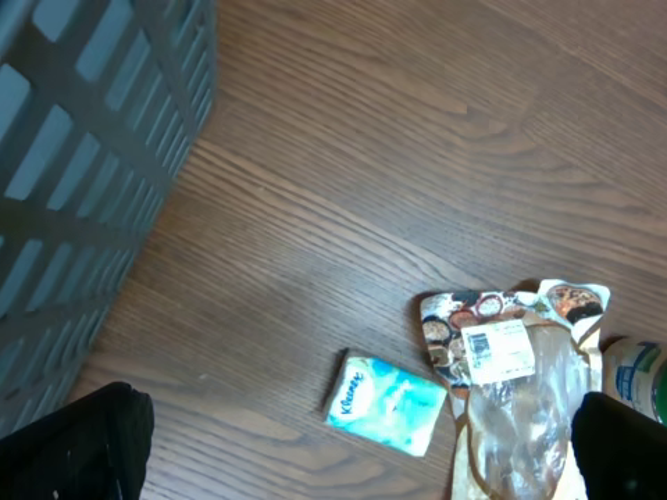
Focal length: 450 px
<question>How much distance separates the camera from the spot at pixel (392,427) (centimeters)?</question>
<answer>30.8 centimeters, roughly.</answer>
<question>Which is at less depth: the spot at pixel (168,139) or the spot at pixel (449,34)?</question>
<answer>The spot at pixel (168,139), by the look of it.</answer>
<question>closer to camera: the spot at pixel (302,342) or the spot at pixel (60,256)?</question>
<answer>The spot at pixel (60,256) is closer to the camera.</answer>
